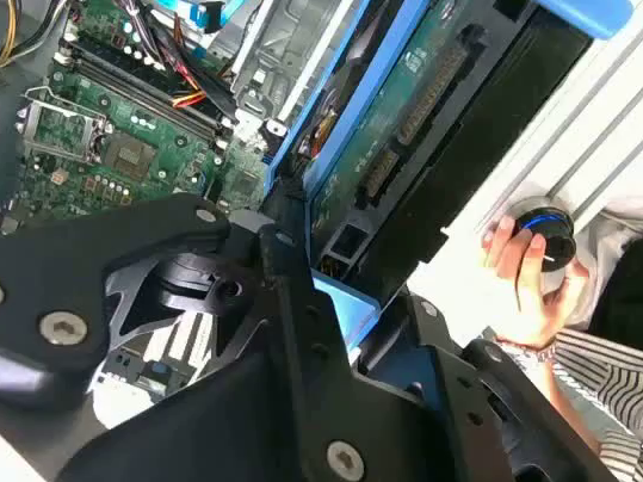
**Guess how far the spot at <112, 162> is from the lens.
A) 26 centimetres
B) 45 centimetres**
B) 45 centimetres

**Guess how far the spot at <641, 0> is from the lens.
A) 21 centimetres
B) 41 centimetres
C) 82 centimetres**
B) 41 centimetres

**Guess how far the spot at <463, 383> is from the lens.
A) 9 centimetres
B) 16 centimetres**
A) 9 centimetres

